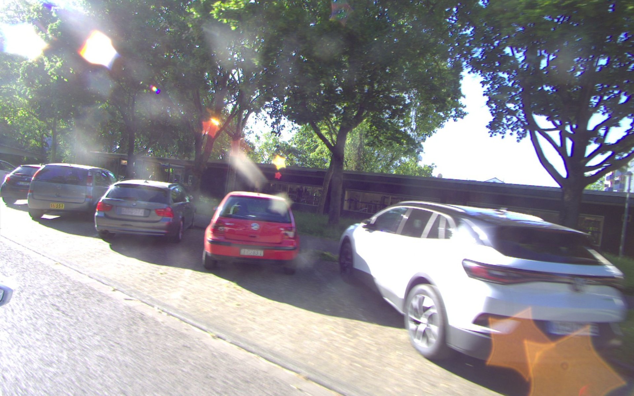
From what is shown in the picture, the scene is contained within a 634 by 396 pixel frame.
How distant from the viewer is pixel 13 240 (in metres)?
6.75

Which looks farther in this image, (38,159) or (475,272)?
(38,159)

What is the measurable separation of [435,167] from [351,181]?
1688 inches

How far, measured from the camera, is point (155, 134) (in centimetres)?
2585

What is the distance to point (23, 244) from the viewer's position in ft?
21.4

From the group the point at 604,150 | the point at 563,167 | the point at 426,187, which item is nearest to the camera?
the point at 604,150

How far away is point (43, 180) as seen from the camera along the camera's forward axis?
29.9ft

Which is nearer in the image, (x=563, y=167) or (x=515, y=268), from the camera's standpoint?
(x=515, y=268)

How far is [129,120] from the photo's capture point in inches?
1023

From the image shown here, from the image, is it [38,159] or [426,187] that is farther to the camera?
[38,159]

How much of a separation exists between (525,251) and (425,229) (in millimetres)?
1238

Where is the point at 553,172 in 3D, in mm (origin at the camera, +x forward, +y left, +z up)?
(10273, -7413, 1040)

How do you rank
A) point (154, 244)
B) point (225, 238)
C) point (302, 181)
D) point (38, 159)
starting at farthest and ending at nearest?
point (38, 159)
point (302, 181)
point (154, 244)
point (225, 238)

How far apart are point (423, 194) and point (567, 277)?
22.3 meters

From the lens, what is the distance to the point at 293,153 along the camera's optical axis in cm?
5816

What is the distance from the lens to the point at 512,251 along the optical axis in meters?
3.02

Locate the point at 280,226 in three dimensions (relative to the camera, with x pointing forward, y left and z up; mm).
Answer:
(5685, 665, -325)

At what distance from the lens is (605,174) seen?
9543 millimetres

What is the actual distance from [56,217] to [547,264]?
12385 mm

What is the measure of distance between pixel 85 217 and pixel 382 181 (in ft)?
59.7

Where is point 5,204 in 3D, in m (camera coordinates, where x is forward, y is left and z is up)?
(11.59, 11.12, 0.10)

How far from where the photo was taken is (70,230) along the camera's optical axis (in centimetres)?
834

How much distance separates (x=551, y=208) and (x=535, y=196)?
2.12 m
